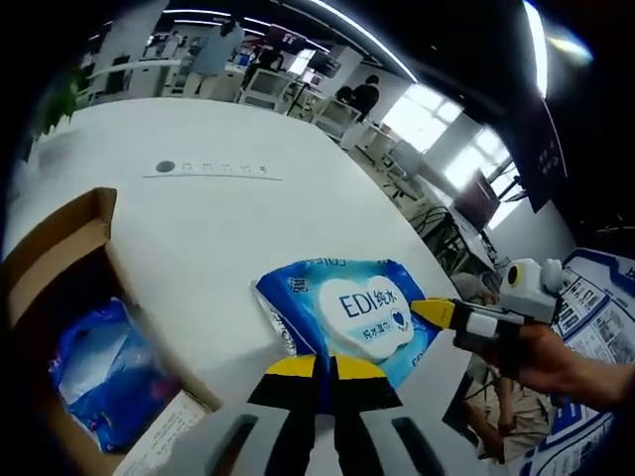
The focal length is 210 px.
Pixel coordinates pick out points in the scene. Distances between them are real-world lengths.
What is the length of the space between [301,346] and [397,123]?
495.6 centimetres

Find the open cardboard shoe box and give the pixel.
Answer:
(60, 260)

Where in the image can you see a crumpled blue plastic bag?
(105,369)

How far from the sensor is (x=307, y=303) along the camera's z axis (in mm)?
120

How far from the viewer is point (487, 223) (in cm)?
87.7

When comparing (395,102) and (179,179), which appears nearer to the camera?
(179,179)

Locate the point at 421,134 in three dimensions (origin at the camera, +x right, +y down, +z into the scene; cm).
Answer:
(197.3, -259.8, 350.4)

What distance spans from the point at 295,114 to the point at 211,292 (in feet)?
13.138

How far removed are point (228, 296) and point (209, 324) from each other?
42 mm

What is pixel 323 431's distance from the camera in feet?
0.550

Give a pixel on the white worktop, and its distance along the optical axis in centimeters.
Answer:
(238, 219), 29.3 centimeters

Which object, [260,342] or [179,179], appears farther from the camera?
[179,179]

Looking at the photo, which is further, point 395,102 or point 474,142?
point 395,102

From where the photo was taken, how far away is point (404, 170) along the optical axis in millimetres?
2445

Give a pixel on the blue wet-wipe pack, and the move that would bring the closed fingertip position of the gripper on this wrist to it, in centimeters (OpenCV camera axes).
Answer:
(349, 315), offset (1.7, -1.4, 0.6)

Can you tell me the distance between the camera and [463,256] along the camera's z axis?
155.3 cm

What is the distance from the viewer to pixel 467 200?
0.742 meters

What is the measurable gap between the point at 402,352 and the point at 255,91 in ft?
8.229

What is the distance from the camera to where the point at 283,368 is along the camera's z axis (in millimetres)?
88

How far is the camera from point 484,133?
2682 mm

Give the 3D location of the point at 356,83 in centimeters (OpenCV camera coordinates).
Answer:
(71.4, -420.5, 370.0)
